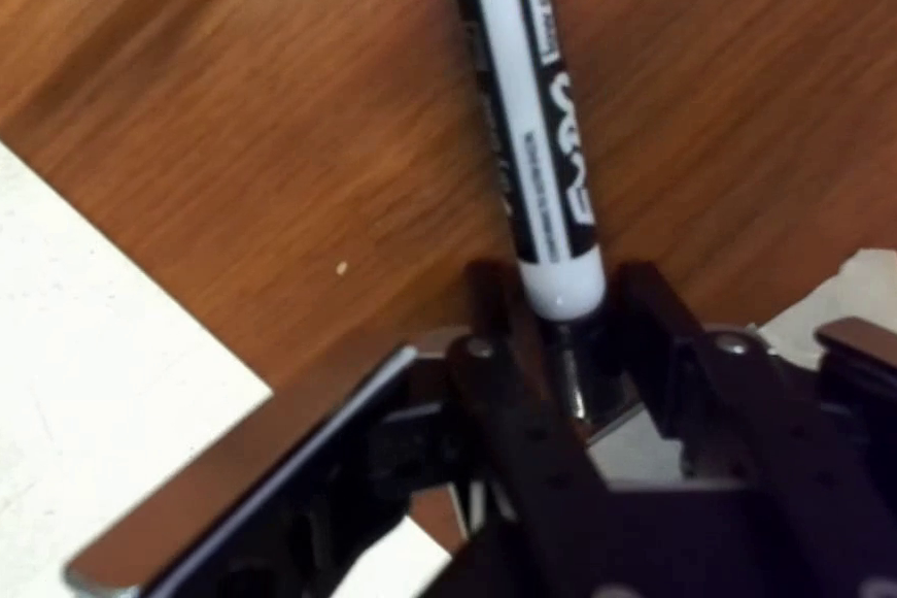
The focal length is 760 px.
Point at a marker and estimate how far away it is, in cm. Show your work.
Position in the image: (540, 120)
Edges: (479, 91), (569, 75)
Span in pixels = sqrt((569 - 479)**2 + (91 - 75)**2) = 91 px
Real span ~ 1.7 cm
Distance = focal length * real span / span in pixels = 760 * 1.7 / 91 = 14.2 cm
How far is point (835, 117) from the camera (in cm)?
15.7
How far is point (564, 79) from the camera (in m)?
0.140
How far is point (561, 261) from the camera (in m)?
0.149
